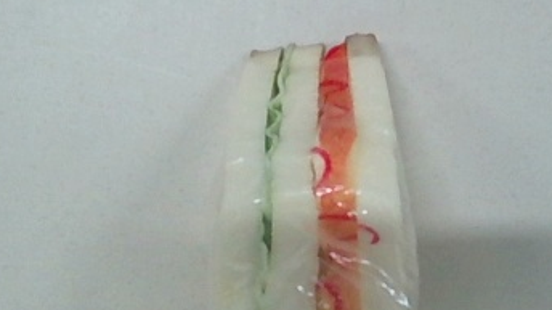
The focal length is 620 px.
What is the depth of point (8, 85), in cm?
22.1
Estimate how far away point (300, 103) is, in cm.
18.8
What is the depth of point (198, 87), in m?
0.225
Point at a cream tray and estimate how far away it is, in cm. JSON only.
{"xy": [21, 90], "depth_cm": 22.1}
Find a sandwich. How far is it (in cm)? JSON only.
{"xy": [308, 251], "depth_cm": 14.7}
